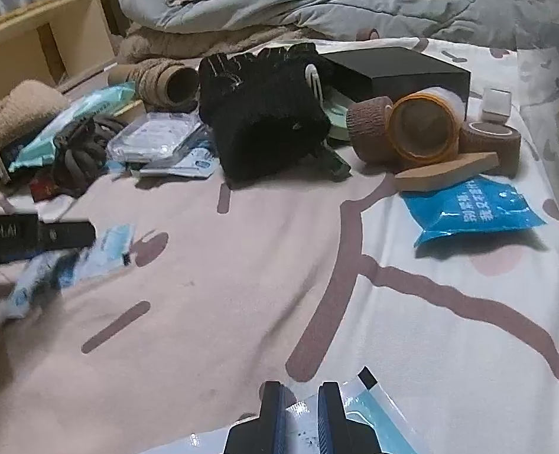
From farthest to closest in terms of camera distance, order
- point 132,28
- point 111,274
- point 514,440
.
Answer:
point 132,28 → point 111,274 → point 514,440

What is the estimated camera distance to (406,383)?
104 mm

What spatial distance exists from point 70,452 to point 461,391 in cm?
14.1

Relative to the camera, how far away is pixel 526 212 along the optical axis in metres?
0.143

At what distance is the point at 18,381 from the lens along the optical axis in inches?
5.05

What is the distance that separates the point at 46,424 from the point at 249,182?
177 millimetres

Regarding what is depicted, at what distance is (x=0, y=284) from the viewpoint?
197 mm

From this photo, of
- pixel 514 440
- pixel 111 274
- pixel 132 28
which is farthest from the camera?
pixel 132 28

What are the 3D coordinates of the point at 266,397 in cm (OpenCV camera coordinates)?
(-0.4, 4.9, 9.7)

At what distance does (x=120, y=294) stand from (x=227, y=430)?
9.5cm

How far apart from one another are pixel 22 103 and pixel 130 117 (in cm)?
18.9

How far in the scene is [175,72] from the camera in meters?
0.336

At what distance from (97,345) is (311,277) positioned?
9.9 cm

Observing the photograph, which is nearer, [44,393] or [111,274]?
[44,393]

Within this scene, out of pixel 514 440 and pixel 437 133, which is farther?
pixel 437 133

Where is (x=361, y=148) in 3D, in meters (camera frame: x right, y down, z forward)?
(0.050, -0.050, 0.218)

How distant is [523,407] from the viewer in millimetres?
86

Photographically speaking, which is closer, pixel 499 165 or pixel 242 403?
pixel 242 403

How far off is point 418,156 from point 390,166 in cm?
2.1

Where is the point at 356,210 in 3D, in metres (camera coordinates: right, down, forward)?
(0.040, -0.009, 0.187)

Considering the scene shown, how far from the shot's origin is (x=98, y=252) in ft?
0.648

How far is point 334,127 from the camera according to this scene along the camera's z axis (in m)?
0.249

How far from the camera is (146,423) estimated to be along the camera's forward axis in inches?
4.22
